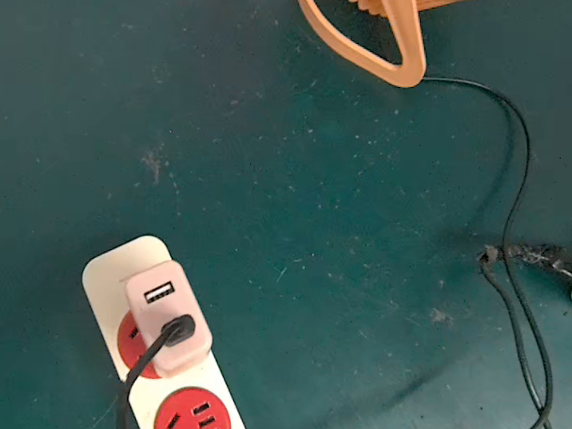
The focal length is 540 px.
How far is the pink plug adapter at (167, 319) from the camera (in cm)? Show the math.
Physical size ≈ 2.6 cm
Edges: (140, 331), (199, 305)
Size in pixels = √((199 - 140)² + (331 - 305)²) = 64 px
Distance = focal length × physical size / size in pixels = 540 × 2.6 / 64 = 21.9 cm
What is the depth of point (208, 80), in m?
0.32
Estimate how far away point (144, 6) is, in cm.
33.2
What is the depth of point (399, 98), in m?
0.33
